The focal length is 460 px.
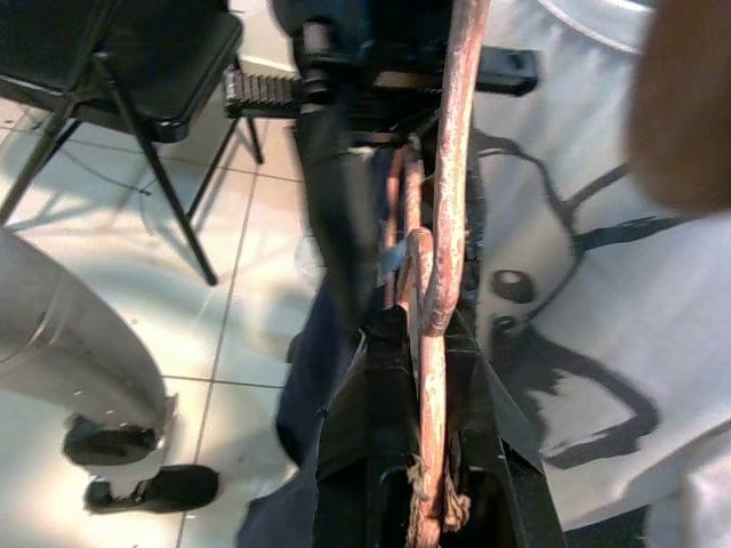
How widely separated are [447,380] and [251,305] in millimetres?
932

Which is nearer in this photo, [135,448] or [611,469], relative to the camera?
[611,469]

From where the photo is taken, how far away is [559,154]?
0.891 feet

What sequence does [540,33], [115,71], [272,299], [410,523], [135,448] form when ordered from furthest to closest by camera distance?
1. [272,299]
2. [115,71]
3. [135,448]
4. [540,33]
5. [410,523]

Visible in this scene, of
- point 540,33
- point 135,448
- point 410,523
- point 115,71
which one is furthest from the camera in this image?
point 115,71

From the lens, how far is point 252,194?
3.774 ft

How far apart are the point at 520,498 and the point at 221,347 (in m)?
0.906

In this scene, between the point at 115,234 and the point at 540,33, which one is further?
the point at 115,234

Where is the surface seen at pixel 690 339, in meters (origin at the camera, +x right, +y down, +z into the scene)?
(0.163, 0.035, 0.233)

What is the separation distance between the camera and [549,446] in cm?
29.4

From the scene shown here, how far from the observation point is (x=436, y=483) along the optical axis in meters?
0.064

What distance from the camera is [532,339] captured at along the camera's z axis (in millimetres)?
309

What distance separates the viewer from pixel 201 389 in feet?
2.795

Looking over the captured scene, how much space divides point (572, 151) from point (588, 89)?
0.033 metres

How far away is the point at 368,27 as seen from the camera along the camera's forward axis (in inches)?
4.78

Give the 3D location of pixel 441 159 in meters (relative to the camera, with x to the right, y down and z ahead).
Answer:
(0.010, -0.016, 0.065)

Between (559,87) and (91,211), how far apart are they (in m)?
1.049

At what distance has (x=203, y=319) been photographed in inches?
36.75

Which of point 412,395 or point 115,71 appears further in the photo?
point 115,71

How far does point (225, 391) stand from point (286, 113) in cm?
79.8

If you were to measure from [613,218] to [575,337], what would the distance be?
75 mm

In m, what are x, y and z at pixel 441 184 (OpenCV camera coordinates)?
(0.010, -0.012, 0.065)

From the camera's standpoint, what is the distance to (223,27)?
0.887 m
